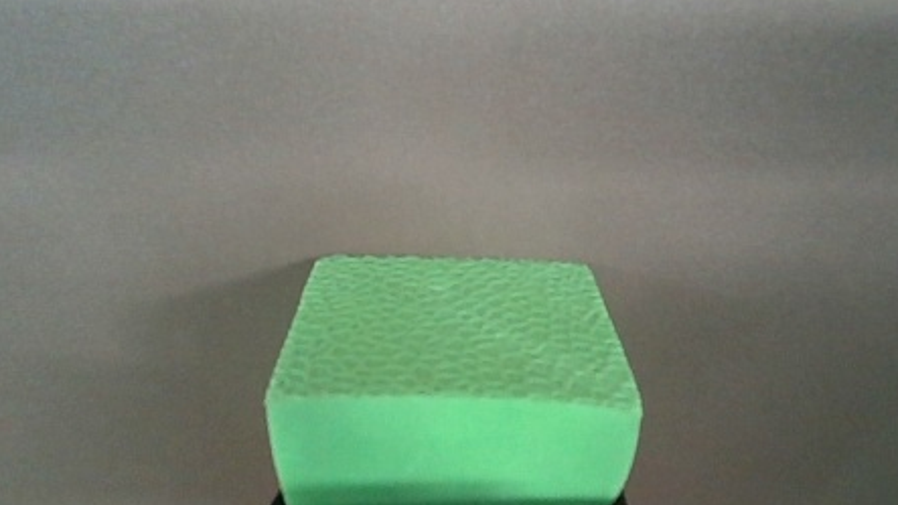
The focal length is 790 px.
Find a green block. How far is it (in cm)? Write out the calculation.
Location: (451, 404)
Endpoints: (278, 470), (627, 470)
Span in pixels = 627 − 278 = 349 px
Real span ≈ 5.5 cm
Depth = focal length × real span ÷ span in pixels = 790 × 5.5 ÷ 349 = 12.4 cm
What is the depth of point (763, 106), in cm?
16.5
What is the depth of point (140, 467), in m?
0.19
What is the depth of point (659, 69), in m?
0.16
